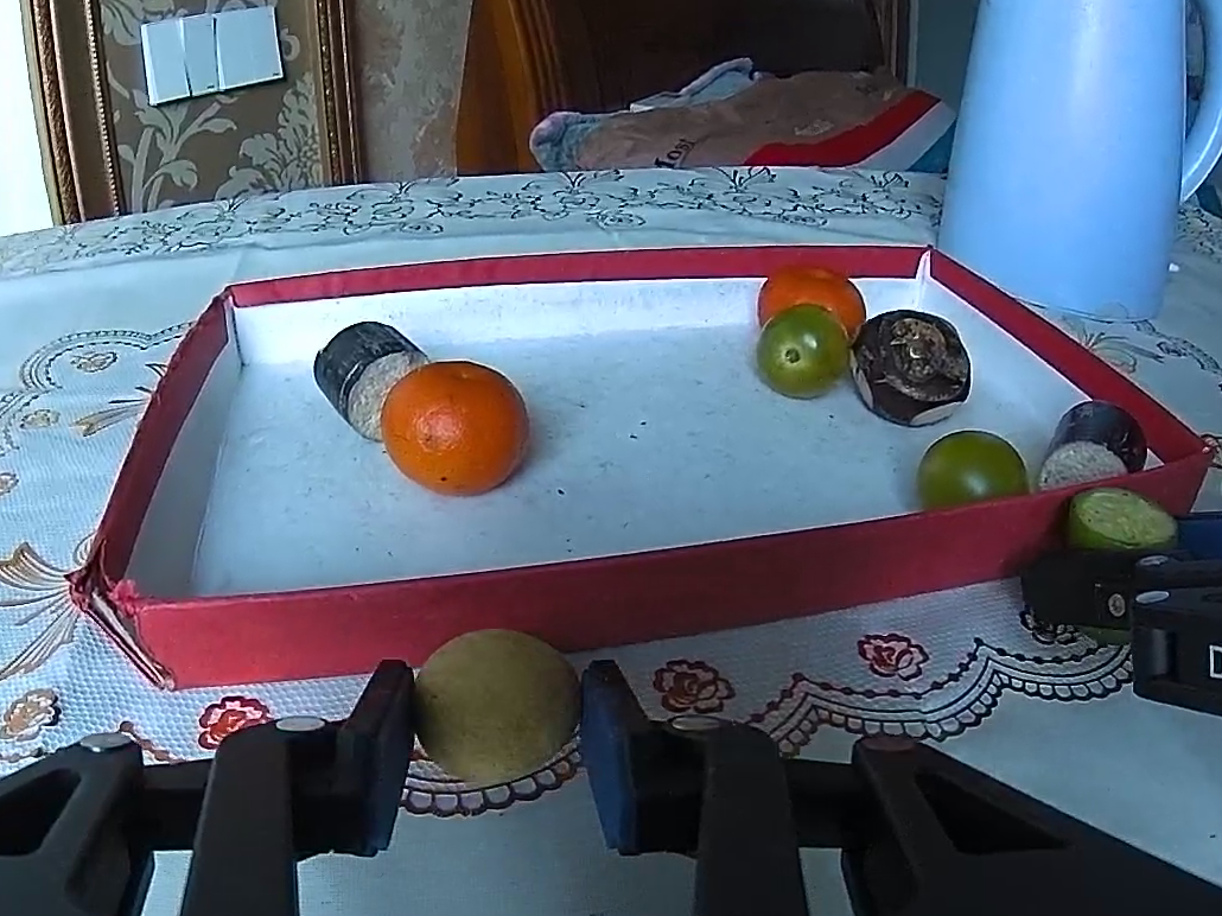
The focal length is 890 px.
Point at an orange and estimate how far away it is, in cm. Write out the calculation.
Pixel: (456, 426)
Opposite edges: (381, 427), (528, 427)
Apparent size = 528 - 381 = 147 px
True size ≈ 4.3 cm
Distance from the camera = focal length * true size / apparent size = 890 * 4.3 / 147 = 26.0 cm
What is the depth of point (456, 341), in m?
0.360
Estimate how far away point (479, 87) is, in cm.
119.8
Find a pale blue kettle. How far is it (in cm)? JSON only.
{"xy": [1075, 158], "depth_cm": 37.8}
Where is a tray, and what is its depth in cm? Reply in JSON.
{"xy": [673, 501], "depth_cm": 26.4}
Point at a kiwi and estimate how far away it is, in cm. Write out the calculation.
Pixel: (495, 699)
Opposite edges: (490, 630), (504, 780)
Apparent size = sqrt((504 - 490)^2 + (780 - 630)^2) = 151 px
True size ≈ 2.6 cm
Distance from the camera = focal length * true size / apparent size = 890 * 2.6 / 151 = 15.3 cm
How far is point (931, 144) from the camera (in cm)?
155.5
